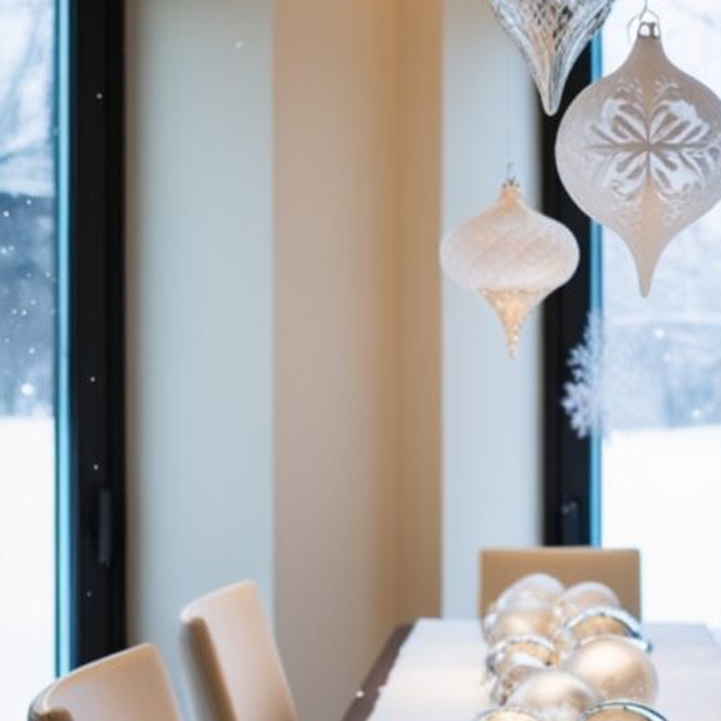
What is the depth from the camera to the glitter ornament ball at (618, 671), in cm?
230.1
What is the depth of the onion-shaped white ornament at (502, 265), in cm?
298.2
